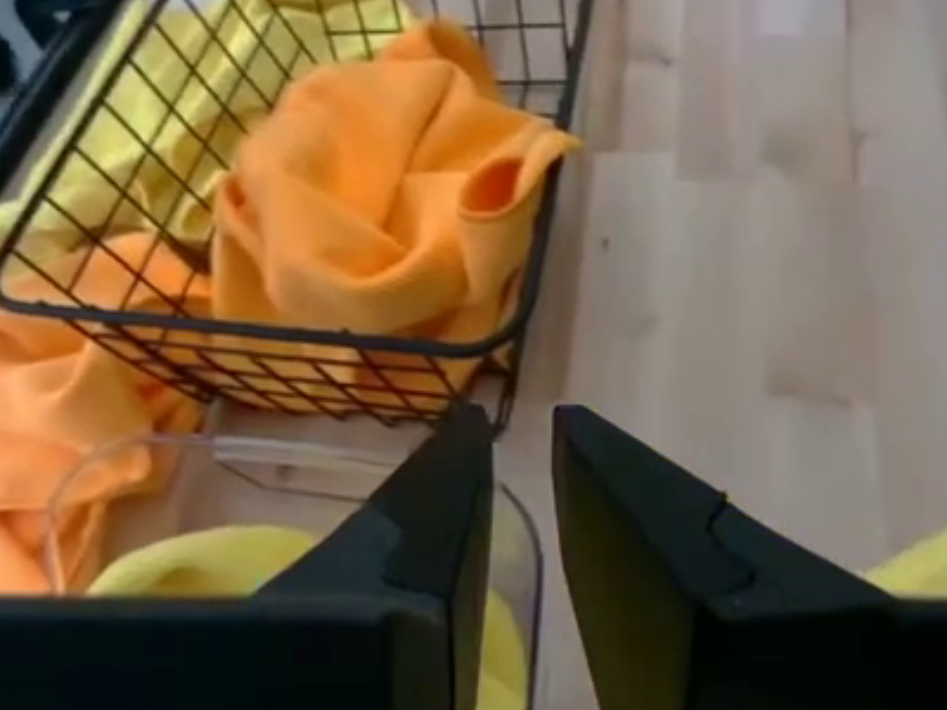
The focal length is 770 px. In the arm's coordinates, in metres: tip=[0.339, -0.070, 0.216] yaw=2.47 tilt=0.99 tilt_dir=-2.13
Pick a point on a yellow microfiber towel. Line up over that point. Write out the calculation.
Yellow microfiber towel: at (216, 564)
Spot straight below the gripper: (584, 696)
Error right in the image ~ -0.111 m
Error up in the image ~ 0.028 m
Image right, in the arm's axes = (cos(yaw), sin(yaw)) = (cos(2.47), sin(2.47)) = (-0.783, 0.622)
Image up, in the arm's axes = (-sin(yaw), cos(yaw)) = (-0.622, -0.783)
Move = error right * image right + error up * image up = -0.111 * (-0.783, 0.622) + 0.028 * (-0.622, -0.783) = (0.069, -0.091) m
Goal = tip + move = (0.339, -0.070) + (0.069, -0.091) = (0.408, -0.161) m
Length of the move = sqrt(0.069**2 + (-0.091)**2) = 0.114 m
Lined up before moving (within 0.02 m)? 0.114 >= 0.02, so no
